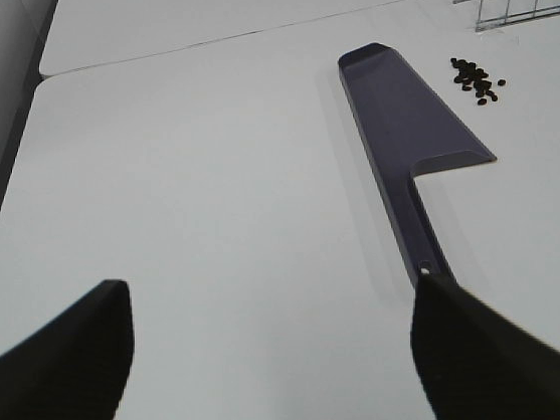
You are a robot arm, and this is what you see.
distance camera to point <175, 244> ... 47 centimetres
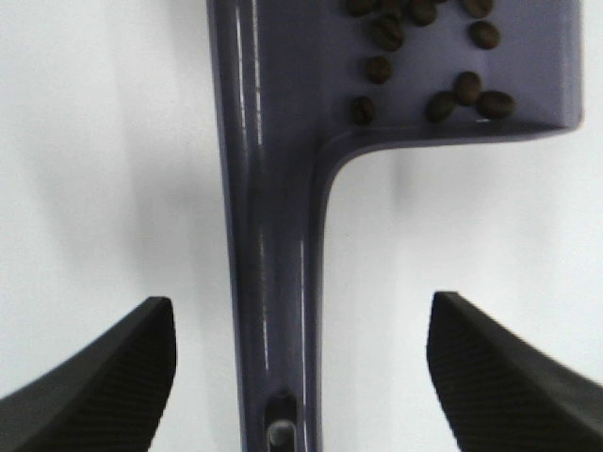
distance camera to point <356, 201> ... 18 centimetres
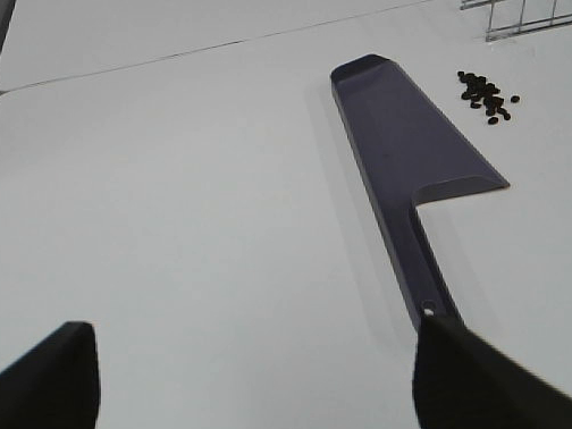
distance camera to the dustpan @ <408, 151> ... 54 centimetres
